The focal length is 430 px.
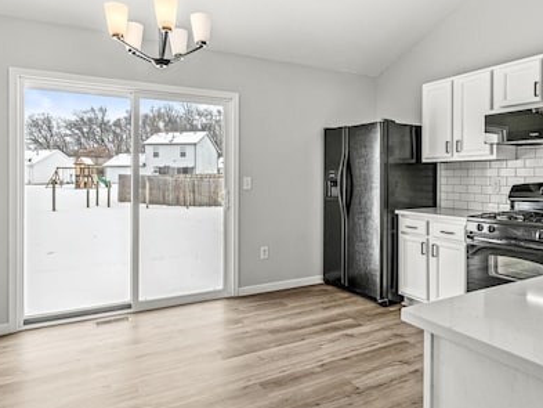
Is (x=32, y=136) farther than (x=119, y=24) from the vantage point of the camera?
Yes

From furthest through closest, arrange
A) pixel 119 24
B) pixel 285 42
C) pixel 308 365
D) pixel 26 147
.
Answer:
pixel 285 42
pixel 26 147
pixel 308 365
pixel 119 24

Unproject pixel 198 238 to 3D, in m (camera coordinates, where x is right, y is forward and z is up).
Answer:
(-0.70, 4.24, -0.33)

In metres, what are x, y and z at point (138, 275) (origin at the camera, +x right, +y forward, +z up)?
(-1.18, 3.95, -0.63)

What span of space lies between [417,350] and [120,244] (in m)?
2.60

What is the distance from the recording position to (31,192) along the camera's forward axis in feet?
11.6

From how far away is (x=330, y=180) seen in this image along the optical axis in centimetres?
464

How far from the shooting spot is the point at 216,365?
2.86 meters

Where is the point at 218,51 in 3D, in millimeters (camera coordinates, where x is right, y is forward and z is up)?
(-506, 4152, 1483)

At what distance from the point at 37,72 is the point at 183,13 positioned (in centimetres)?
124

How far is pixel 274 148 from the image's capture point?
4.48 meters

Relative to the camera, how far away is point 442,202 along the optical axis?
431 centimetres

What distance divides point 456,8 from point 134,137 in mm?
3284

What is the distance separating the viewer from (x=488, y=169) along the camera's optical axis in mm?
3855

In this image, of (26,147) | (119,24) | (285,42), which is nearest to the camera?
(119,24)

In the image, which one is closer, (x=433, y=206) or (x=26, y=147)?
(x=26, y=147)

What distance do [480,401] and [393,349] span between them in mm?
2295

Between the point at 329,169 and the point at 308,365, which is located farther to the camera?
the point at 329,169

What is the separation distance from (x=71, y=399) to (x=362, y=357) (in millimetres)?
1773

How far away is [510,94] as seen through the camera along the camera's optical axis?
3327 mm

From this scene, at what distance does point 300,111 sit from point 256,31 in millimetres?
1004

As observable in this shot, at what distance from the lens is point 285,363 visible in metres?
2.88

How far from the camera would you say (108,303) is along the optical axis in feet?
12.9
